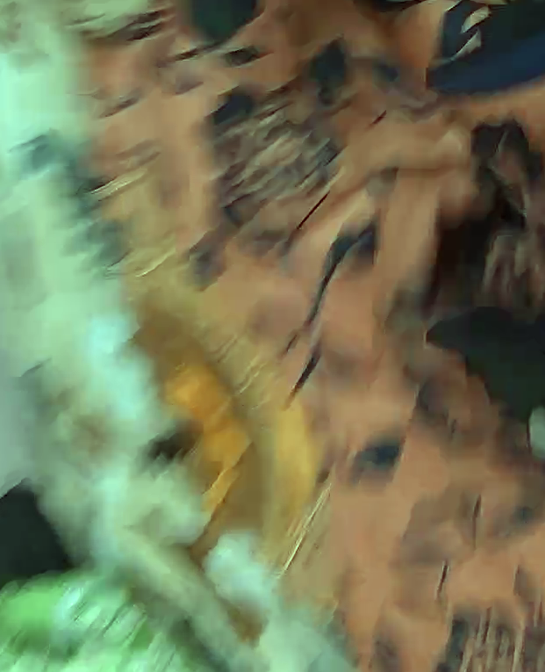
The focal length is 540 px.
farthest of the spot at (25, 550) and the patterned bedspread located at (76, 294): the spot at (25, 550)
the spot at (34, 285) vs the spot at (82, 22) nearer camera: the spot at (82, 22)
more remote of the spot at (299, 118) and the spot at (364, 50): the spot at (299, 118)
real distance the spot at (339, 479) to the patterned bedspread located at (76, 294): 22.5 cm
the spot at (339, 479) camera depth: 25.3 cm
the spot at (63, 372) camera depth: 40.7 cm
